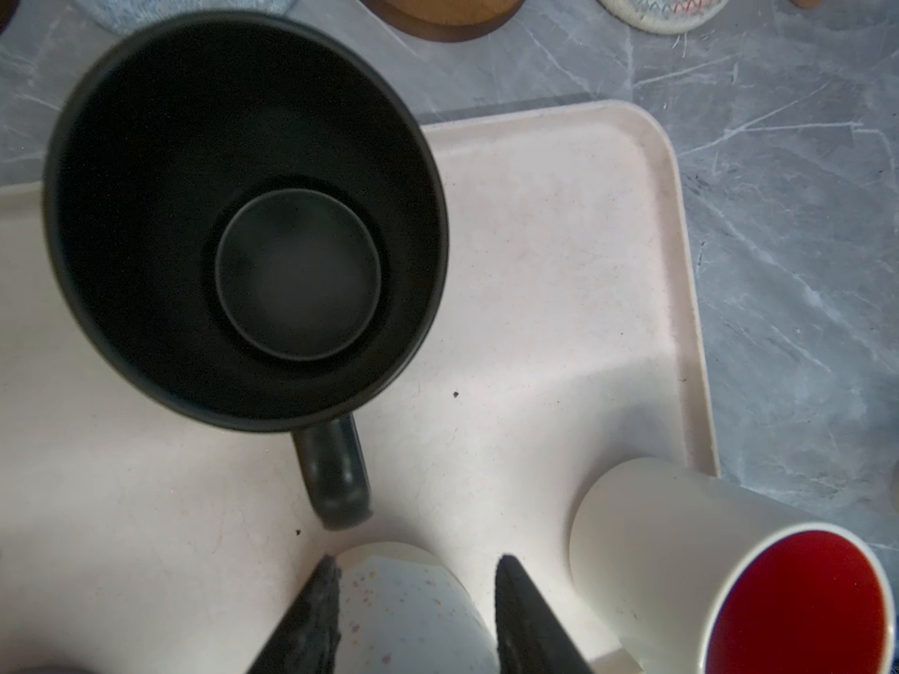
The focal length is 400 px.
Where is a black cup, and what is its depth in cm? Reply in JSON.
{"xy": [244, 217], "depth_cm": 16.7}
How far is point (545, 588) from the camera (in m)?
0.21
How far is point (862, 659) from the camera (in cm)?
14.9
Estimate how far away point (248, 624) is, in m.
0.18
